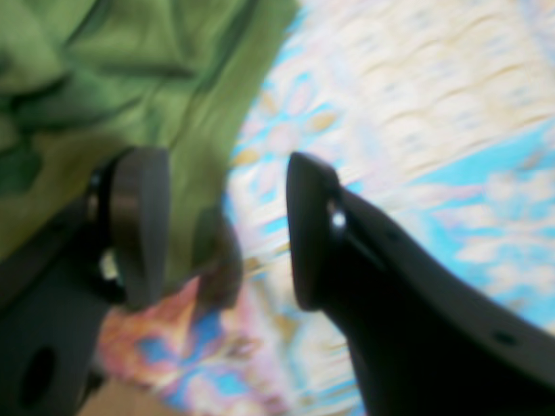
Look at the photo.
At what distance from the camera does the spot at pixel 482,168 appear in centimeters? Just the number.
20.1
Looking at this photo, is the spot at pixel 30,94 farther from the camera than the spot at pixel 190,276?
No
Depth reading at the spot at pixel 249,203 in centimeters? Just the number.
19.4
what depth is the spot at pixel 440,21 at
[centimeters] Just the number.
20.0
Is it more than 11 cm from the camera to the spot at pixel 218,259?
Yes
